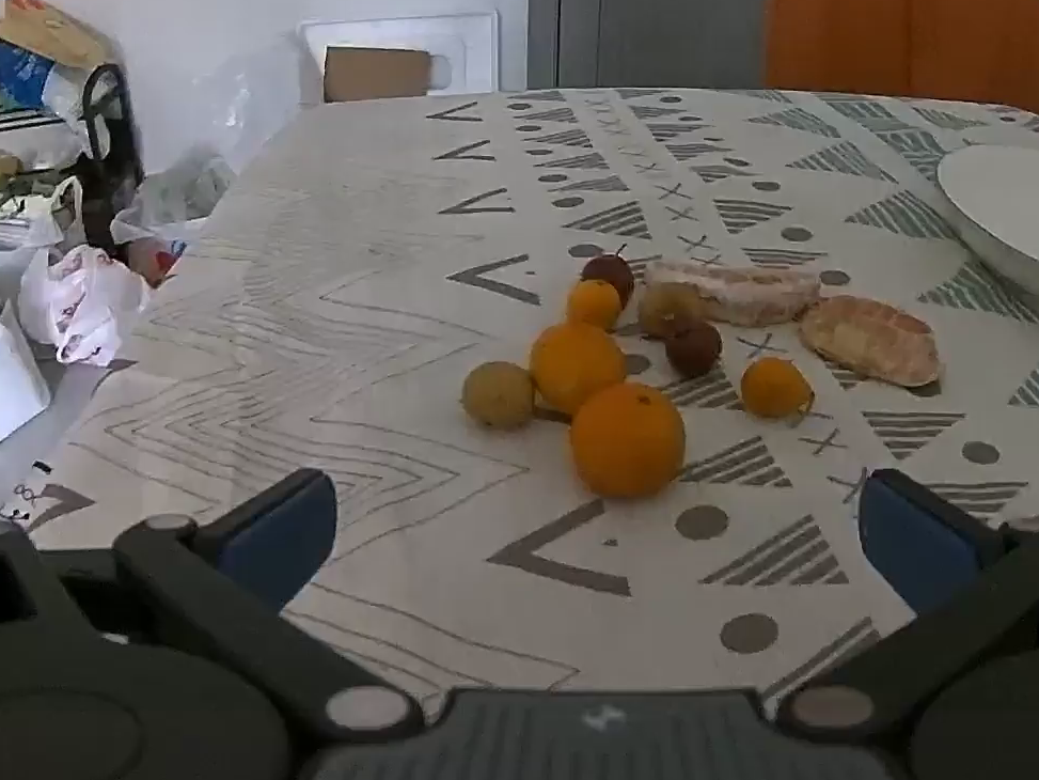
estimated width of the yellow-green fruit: 2.8 centimetres
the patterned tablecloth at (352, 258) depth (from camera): 41.1 centimetres
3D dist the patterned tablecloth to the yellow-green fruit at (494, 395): 15.5 centimetres
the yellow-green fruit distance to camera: 30.0 centimetres
